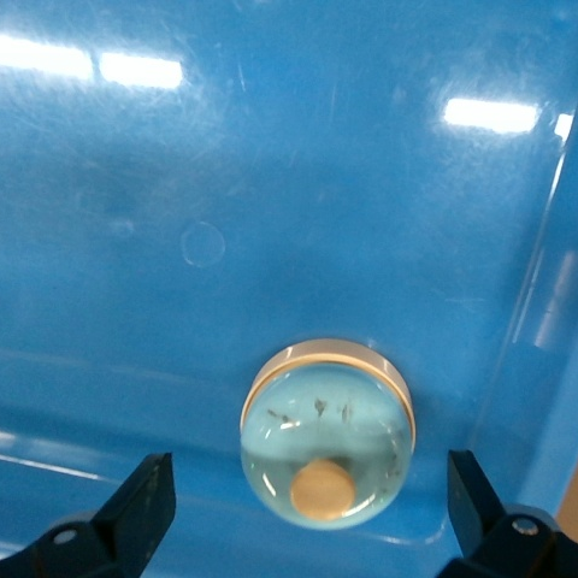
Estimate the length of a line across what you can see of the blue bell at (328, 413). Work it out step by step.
Real span: about 6.3 cm
Edges: (328, 338), (328, 529)
Span in pixels = 529 - 338 = 191 px
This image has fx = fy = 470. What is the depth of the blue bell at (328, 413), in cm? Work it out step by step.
Depth = focal length * real span / span in pixels = 470 * 6.3 / 191 = 15.5 cm
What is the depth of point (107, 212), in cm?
16.4
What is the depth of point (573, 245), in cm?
14.4
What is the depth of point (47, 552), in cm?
9.9
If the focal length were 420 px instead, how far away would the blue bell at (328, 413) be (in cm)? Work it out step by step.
Depth = focal length * real span / span in pixels = 420 * 6.3 / 191 = 13.9 cm
